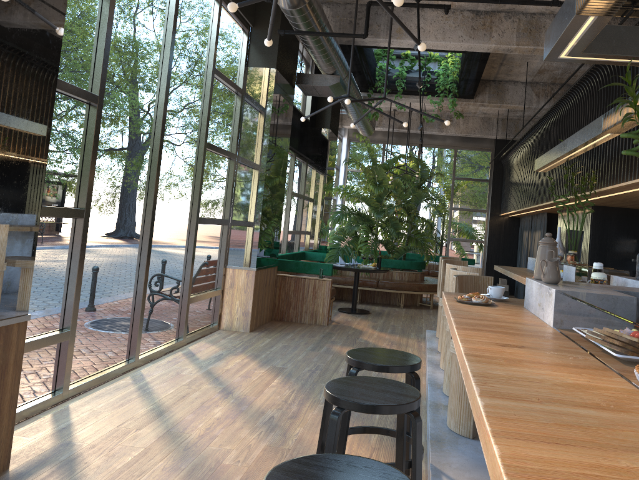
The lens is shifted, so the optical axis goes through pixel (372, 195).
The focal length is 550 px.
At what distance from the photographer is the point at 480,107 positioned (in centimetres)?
1304

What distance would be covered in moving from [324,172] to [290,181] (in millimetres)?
1147

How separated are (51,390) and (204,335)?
2.57m

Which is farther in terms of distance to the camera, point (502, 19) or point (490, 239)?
point (490, 239)

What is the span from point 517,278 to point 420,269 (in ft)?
17.3

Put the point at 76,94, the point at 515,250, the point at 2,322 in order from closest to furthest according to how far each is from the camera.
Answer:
the point at 2,322 → the point at 76,94 → the point at 515,250

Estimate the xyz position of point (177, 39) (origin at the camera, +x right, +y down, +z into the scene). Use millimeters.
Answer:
(-1835, -1464, 5211)

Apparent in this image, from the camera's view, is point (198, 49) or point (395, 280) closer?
point (198, 49)

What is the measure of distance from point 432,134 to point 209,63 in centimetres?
905

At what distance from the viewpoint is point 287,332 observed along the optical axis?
6.93 m

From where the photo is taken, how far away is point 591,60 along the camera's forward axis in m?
2.77

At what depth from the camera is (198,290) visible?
20.4 feet

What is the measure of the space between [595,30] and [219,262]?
542 cm

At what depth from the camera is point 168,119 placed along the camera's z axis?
5.15m

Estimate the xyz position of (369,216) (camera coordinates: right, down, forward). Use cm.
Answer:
(-7, 43, 1145)

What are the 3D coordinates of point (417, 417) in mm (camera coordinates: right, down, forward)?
(180, 883, 2206)

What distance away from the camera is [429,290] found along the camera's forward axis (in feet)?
33.5

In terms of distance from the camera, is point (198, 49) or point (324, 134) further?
point (324, 134)

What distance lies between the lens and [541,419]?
3.38ft

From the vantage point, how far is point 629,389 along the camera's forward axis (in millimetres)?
1319

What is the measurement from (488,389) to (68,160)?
3.53 m

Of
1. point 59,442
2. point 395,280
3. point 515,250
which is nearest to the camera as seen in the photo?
point 59,442

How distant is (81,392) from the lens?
4052 mm
